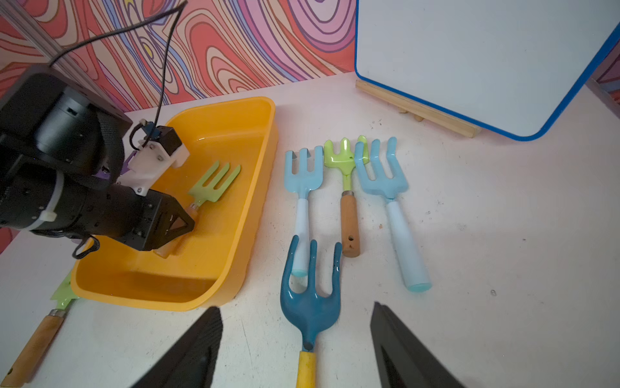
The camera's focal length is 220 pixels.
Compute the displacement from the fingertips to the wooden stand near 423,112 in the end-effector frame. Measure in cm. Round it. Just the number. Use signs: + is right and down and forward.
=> +19, -4, +30
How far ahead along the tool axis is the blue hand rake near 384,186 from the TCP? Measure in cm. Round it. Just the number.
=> 22
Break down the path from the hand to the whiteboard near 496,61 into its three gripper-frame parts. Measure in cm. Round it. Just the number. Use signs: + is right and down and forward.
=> +22, -10, +22
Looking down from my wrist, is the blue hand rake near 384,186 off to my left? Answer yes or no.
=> no
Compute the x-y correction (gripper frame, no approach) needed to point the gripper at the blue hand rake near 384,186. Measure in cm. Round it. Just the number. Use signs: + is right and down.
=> +12, +4
